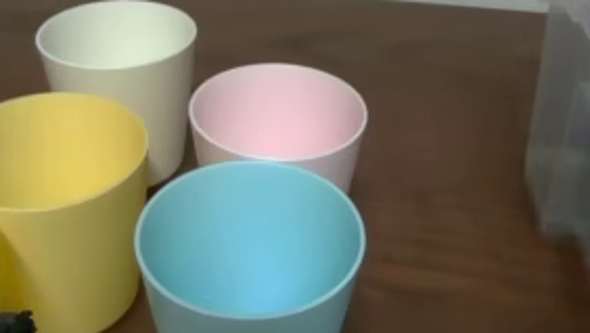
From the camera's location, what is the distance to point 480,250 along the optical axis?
13.82 inches

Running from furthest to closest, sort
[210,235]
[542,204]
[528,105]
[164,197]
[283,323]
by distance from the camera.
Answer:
[528,105] → [542,204] → [210,235] → [164,197] → [283,323]

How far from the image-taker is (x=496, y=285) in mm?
331

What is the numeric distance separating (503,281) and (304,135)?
128mm

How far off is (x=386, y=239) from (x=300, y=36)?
229 mm

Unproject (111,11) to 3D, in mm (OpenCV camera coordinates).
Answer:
(-104, -89, 393)

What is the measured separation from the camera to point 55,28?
375 millimetres

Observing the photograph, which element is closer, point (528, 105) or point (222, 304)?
point (222, 304)

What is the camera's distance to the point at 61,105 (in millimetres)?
318

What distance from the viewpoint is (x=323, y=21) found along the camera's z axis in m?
0.553

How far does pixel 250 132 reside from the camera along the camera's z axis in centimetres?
37.0

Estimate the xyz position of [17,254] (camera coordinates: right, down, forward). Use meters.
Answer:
(-0.104, 0.032, 0.269)

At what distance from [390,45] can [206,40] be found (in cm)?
14.3

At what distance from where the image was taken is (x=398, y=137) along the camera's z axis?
0.428m

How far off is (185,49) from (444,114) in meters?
0.186

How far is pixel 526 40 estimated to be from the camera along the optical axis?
0.545 meters

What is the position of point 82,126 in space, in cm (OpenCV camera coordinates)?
(-9.7, -1.9, 32.2)

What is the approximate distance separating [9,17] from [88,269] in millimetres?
329

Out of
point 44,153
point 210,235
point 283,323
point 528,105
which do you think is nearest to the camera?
point 283,323

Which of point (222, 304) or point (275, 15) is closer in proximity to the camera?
point (222, 304)

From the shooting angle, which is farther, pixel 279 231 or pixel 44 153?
pixel 44 153

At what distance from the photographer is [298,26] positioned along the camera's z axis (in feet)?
1.797

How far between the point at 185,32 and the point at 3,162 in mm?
122
